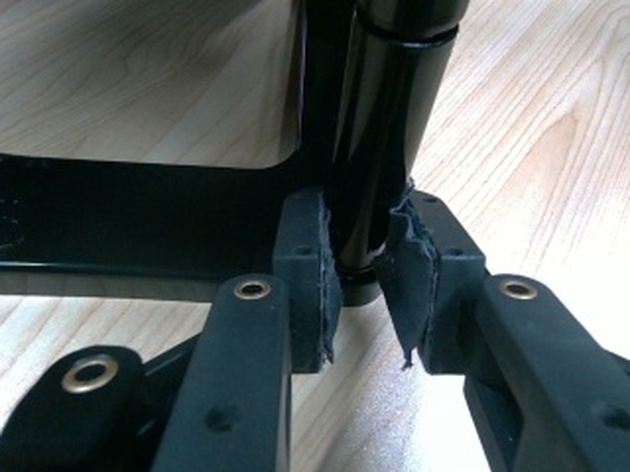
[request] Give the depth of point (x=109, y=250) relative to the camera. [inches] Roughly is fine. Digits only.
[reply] 4
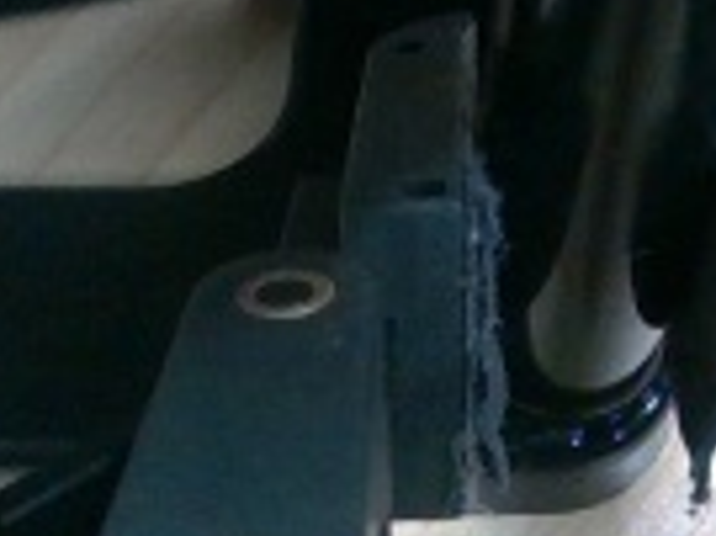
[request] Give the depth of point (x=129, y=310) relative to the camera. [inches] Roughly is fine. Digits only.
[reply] 4
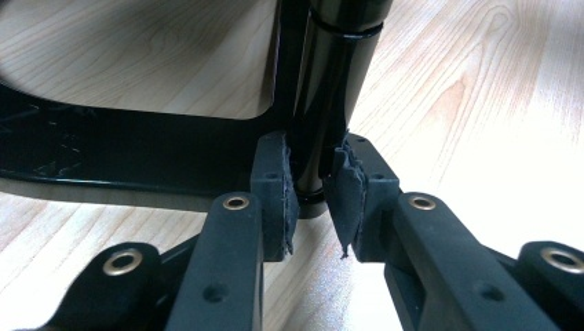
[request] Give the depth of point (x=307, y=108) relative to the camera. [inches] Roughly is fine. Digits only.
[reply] 3
